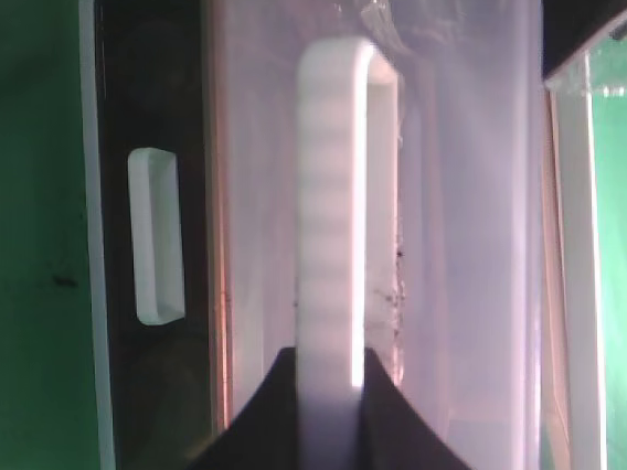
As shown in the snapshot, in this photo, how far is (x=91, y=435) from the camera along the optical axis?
1.022ft

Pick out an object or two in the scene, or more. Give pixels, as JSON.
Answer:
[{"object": "top drawer", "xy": [469, 253]}]

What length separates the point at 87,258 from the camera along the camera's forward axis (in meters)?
0.312

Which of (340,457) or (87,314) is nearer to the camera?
(340,457)

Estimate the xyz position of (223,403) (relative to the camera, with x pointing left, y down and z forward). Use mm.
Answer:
(45, 85, 279)

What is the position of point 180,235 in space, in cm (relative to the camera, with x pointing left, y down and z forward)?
(6.8, 0.0, 27.9)

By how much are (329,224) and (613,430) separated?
45.8cm

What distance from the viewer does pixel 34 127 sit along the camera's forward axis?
0.988 ft

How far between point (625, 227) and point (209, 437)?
350 millimetres

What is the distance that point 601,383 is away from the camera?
25.2 centimetres

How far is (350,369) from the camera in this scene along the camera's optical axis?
9.2 centimetres

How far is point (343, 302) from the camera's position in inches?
3.64

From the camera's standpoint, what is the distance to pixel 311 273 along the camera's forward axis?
0.093 m

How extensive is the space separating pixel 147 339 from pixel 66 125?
0.421 feet

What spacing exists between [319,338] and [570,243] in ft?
0.640

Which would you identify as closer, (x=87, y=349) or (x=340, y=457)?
(x=340, y=457)

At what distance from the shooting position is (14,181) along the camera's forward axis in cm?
29.7
